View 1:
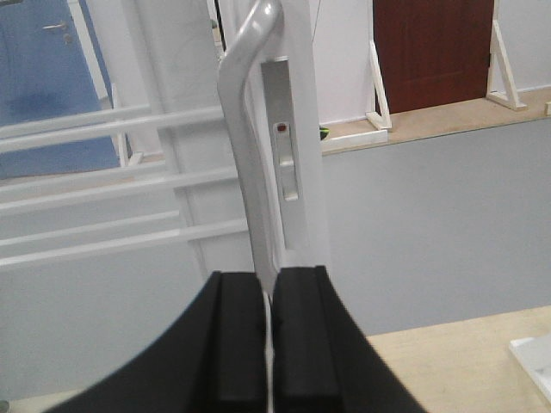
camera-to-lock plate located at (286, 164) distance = 46 cm
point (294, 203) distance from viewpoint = 48 cm
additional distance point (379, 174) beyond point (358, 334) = 233 cm
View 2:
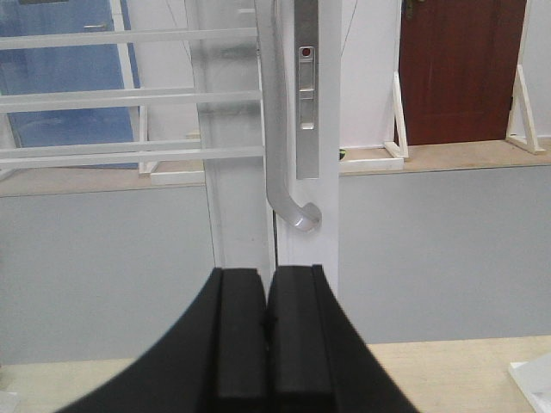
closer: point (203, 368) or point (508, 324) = Point (203, 368)
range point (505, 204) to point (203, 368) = 249 cm
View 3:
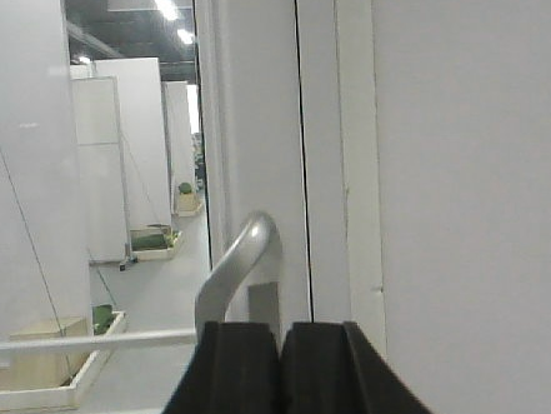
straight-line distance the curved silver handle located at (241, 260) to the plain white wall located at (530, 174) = 26 cm
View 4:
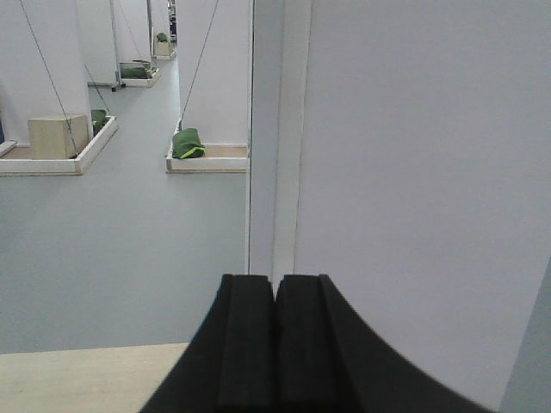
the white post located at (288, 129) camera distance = 48 cm
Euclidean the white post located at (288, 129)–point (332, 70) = 8 cm
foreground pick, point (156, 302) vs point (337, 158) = Point (337, 158)
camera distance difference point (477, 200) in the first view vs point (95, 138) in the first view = 157 cm
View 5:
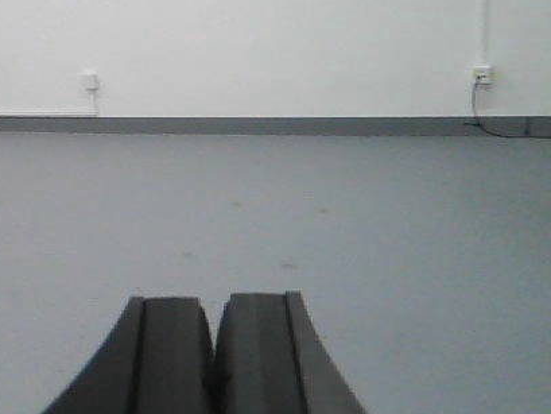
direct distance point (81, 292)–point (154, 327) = 198 cm
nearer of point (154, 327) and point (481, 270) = Point (154, 327)
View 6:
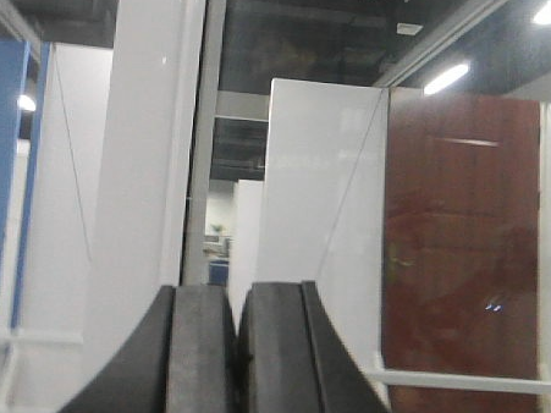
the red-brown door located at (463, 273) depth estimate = 53 cm
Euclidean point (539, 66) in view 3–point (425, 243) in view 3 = 18 cm
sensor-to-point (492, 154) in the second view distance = 290 cm
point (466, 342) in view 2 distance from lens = 124 cm
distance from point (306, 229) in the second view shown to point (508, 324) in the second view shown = 121 cm
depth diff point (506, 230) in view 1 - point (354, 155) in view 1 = -95 cm
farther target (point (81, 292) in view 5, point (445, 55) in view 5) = Point (445, 55) in view 5
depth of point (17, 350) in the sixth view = 47 cm
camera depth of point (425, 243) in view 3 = 53 cm
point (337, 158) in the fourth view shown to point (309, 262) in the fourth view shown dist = 15 cm
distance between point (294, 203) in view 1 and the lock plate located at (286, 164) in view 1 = 5 cm
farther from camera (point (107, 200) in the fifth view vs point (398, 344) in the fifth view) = Point (107, 200) in the fifth view
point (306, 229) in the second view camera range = 54 cm
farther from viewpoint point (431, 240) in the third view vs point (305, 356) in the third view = Point (431, 240) in the third view
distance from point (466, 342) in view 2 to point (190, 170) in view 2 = 108 cm
